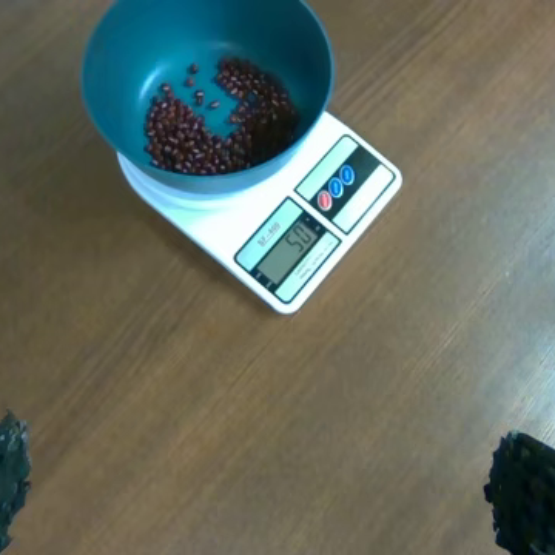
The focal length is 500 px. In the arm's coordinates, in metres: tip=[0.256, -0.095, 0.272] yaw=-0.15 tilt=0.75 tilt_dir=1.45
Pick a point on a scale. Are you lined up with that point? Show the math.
Scale: at (278, 230)
Spot straight below the gripper: (276, 435)
Gap right in the picture ≈ 0.001 m
Gap up in the picture ≈ 0.153 m
Picture right, in the arm's axes = (cos(yaw), sin(yaw)) = (cos(-0.15), sin(-0.15)) = (0.989, -0.149)
Picture up, in the arm's axes = (-sin(yaw), cos(yaw)) = (0.149, 0.989)
Move = gap right × picture right + gap up × picture up = 0.001 × (0.989, -0.149) + 0.153 × (0.149, 0.989) = (0.024, 0.151) m
Goal = tip + move = (0.256, -0.095) + (0.024, 0.151) = (0.280, 0.056) m
Length of the move = √(0.024² + 0.151²) = 0.153 m
Lined up (within 0.02 m)? 0.153 ≥ 0.02, so no
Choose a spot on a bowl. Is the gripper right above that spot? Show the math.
Bowl: at (159, 36)
Spot straight below the gripper: (276, 435)
Gap right in the picture ≈ -0.090 m
Gap up in the picture ≈ 0.294 m
Picture right, in the arm's axes = (cos(yaw), sin(yaw)) = (cos(-0.15), sin(-0.15)) = (0.989, -0.149)
Picture up, in the arm's axes = (-sin(yaw), cos(yaw)) = (0.149, 0.989)
Move = gap right × picture right + gap up × picture up = -0.090 × (0.989, -0.149) + 0.294 × (0.149, 0.989) = (-0.045, 0.304) m
Goal = tip + move = (0.256, -0.095) + (-0.045, 0.304) = (0.211, 0.209) m
Length of the move = √((-0.045)² + 0.304²) = 0.307 m
Lined up (within 0.02 m)? 0.307 ≥ 0.02, so no
